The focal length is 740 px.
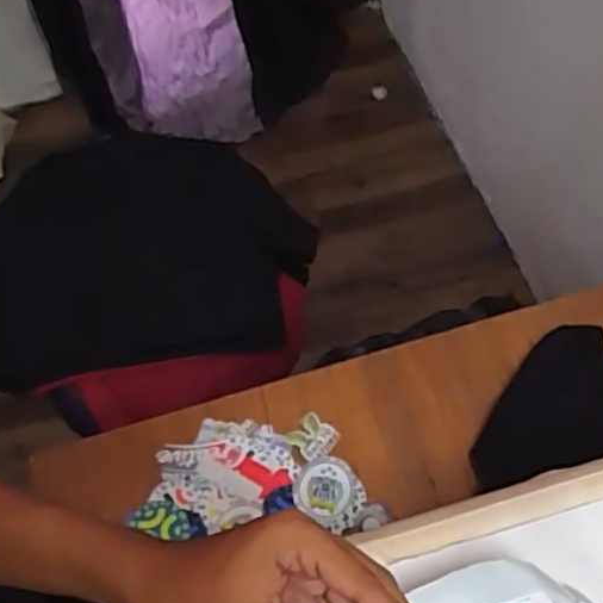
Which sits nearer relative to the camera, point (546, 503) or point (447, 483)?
point (546, 503)

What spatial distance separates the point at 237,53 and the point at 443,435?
1.480 meters

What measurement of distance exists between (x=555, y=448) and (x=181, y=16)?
5.128 feet

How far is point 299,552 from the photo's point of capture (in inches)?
13.68

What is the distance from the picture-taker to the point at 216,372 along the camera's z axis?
3.387ft

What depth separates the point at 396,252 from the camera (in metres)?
1.841

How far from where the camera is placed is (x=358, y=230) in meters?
1.849

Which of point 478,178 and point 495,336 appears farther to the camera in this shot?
point 478,178

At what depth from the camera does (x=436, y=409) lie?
0.738m

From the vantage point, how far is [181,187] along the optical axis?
1.131 meters

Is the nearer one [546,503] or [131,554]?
[131,554]

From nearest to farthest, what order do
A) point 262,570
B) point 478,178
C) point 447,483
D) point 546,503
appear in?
1. point 262,570
2. point 546,503
3. point 447,483
4. point 478,178

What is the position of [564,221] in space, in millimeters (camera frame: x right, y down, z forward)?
(616, -182, 1790)

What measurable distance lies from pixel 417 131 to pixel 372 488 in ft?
4.544

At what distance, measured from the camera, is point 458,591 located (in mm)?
483

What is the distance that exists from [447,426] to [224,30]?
147.8cm

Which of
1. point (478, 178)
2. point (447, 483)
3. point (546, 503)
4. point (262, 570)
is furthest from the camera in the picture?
point (478, 178)

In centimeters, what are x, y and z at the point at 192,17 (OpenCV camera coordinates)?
(-27.8, -70.5, 190.2)

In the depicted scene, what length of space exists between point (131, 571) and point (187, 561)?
0.030 metres

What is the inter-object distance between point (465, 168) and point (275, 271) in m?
0.853

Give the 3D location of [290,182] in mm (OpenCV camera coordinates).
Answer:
(-33, -293, 1891)

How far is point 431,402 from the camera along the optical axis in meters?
0.742

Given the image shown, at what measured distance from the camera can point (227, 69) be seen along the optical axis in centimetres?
198.1
